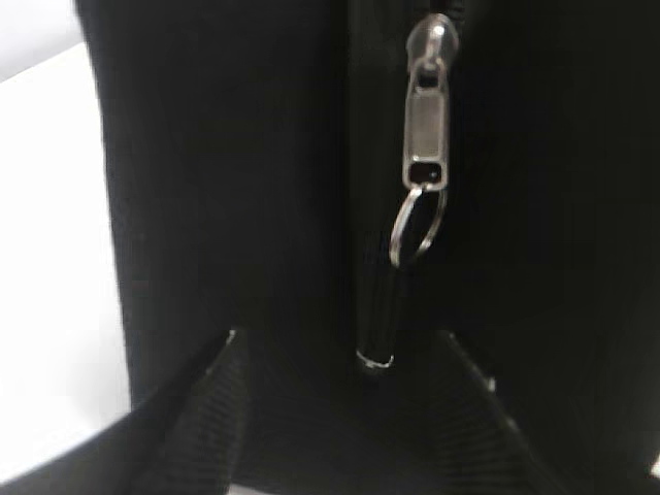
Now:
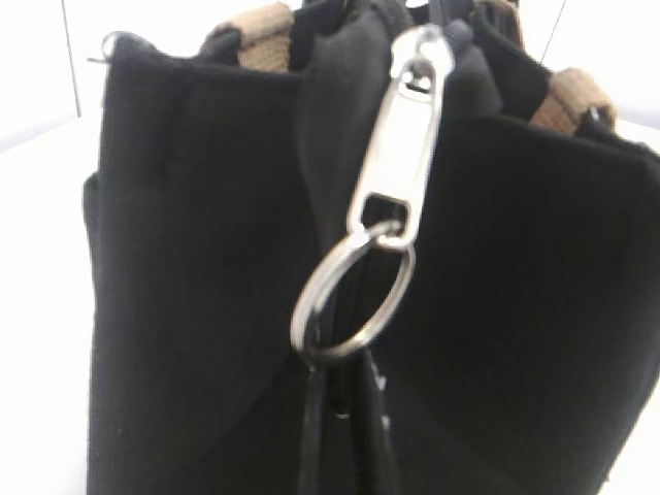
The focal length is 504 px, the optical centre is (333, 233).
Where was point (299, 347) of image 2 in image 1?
moved
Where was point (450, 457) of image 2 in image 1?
on the gripper
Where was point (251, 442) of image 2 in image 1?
on the gripper
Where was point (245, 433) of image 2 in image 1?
on the gripper
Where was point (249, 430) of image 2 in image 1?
on the gripper
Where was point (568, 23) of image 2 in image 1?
out of view
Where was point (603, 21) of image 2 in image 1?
out of view
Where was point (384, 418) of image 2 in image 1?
on the gripper
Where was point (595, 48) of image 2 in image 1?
out of view
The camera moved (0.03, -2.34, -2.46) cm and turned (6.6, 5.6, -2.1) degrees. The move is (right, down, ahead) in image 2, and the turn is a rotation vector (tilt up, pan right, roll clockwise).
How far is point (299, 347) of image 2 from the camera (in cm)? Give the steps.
In image 1: it moved, so can't triangulate
Depth by eye ≈ 10.0 cm
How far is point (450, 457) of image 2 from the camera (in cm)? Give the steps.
In image 1: it moves with the camera, so can't triangulate
Depth by eye ≈ 7.0 cm
